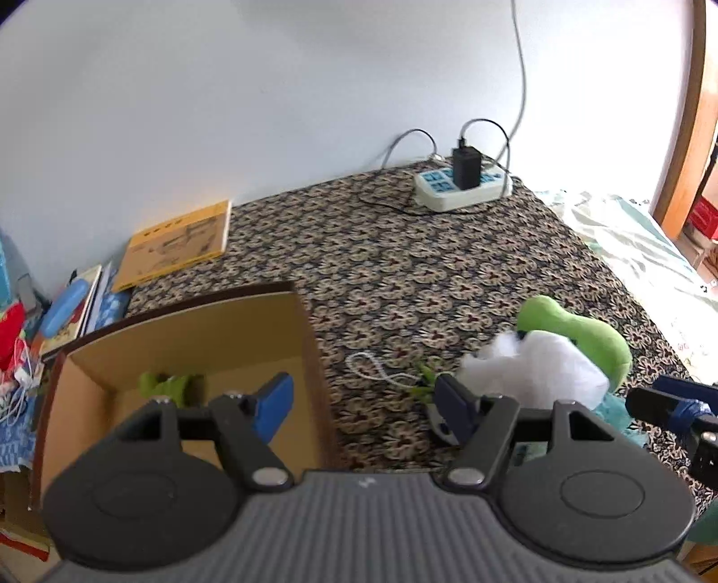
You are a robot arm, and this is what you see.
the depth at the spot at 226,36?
16.1 inches.
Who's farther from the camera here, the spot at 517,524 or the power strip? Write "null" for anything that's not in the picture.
The power strip.
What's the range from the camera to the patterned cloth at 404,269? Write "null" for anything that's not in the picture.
18.2 inches.
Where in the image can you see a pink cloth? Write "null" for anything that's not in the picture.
null
